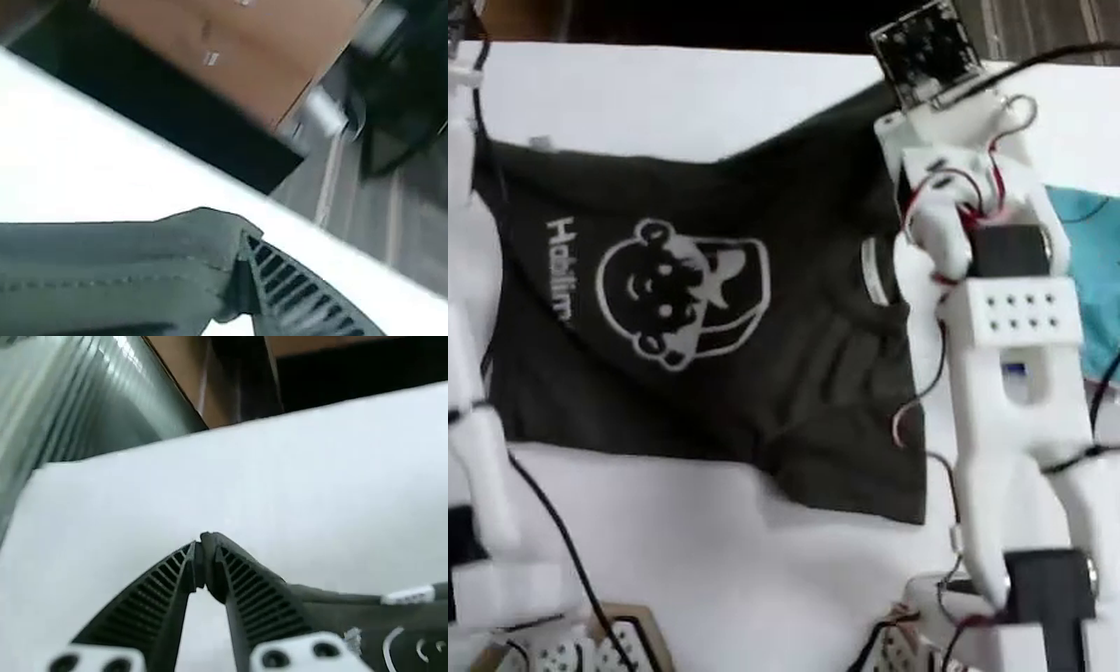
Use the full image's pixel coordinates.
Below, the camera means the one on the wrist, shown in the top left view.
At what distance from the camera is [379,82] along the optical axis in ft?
6.05

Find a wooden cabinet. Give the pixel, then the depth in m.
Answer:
(224, 12), 1.152 m

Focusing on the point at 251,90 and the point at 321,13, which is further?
the point at 251,90

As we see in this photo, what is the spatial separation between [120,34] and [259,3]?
0.29 meters

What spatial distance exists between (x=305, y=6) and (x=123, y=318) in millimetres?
1034

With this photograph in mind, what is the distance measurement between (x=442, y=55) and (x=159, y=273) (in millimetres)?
1640

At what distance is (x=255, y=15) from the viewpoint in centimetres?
112.2

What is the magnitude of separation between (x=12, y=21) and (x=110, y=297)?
5.263 feet

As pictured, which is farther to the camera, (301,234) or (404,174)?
(404,174)

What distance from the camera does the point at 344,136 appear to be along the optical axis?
1.70m

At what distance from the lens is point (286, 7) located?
107.9 centimetres

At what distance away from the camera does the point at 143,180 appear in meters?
0.40

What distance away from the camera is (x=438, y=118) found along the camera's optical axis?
1456mm

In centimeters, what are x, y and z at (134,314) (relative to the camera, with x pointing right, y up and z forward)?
(-1.7, -2.8, 10.5)

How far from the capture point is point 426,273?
56.97 inches

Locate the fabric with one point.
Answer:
[45,261]

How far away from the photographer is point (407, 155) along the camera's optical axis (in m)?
1.54

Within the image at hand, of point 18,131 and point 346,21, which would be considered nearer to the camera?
point 18,131

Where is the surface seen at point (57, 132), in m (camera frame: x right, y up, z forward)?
(-0.119, 0.025, 0.395)
